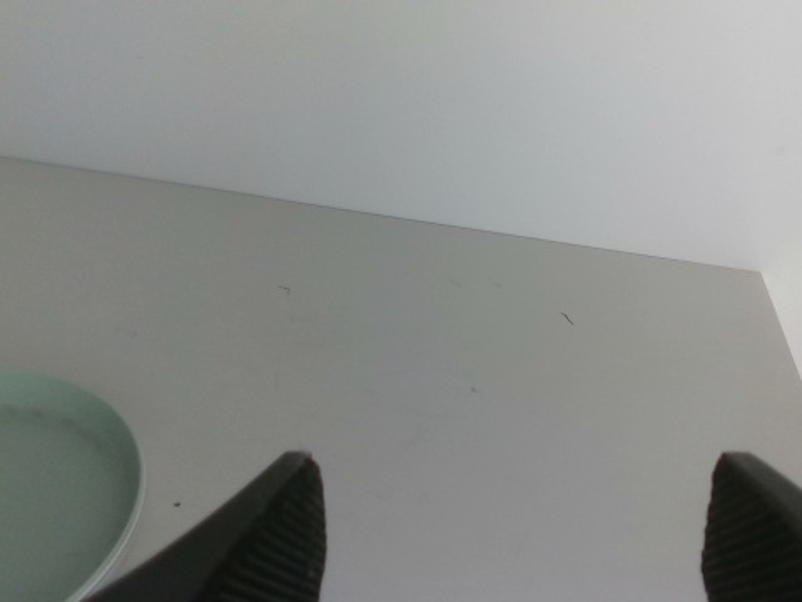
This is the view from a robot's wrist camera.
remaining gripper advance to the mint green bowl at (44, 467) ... 0.244 meters
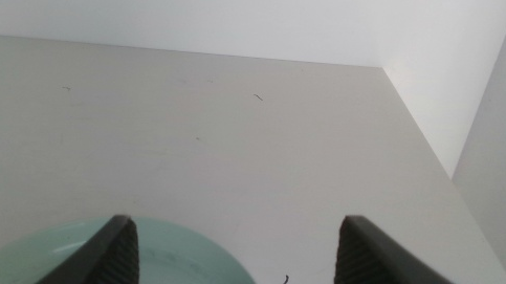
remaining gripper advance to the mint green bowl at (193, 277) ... 0.153 meters
